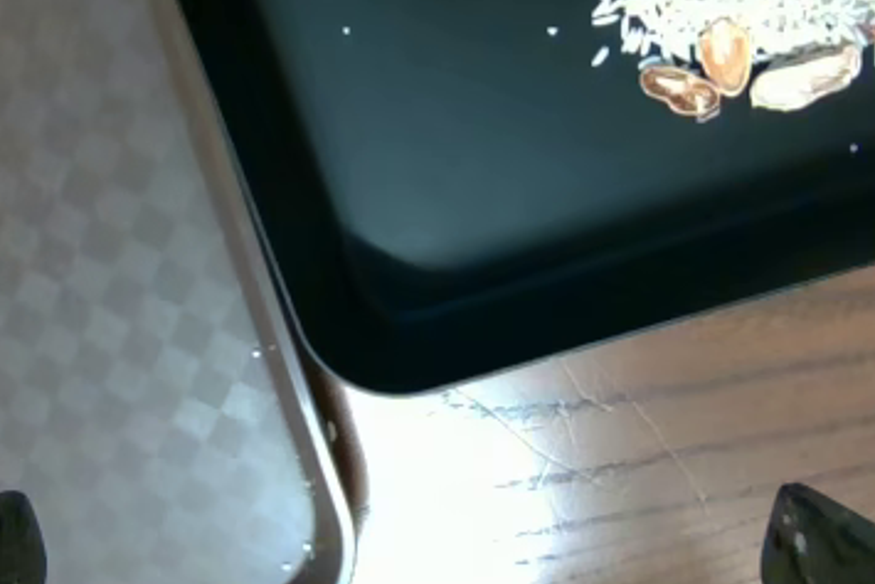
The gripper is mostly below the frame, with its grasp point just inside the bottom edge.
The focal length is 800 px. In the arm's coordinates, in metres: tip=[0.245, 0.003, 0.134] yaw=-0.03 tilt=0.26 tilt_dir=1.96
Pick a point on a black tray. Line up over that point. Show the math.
Black tray: pixel (506, 218)
Spot straight below the gripper: (443, 294)
Error right in the picture ≈ 0.017 m
Error up in the picture ≈ 0.023 m
Picture right, in the arm's axes = (cos(yaw), sin(yaw)) = (cos(-0.03), sin(-0.03)) = (1.000, -0.030)
Picture up, in the arm's axes = (-sin(yaw), cos(yaw)) = (0.030, 1.000)
Move = error right × picture right + error up × picture up = 0.017 × (1.000, -0.030) + 0.023 × (0.030, 1.000) = (0.018, 0.022) m
Goal = tip + move = (0.245, 0.003) + (0.018, 0.022) = (0.263, 0.025) m
Length of the move = √(0.018² + 0.022²) = 0.028 m
Lined up already (within 0.02 m)? 0.028 ≥ 0.02, so no
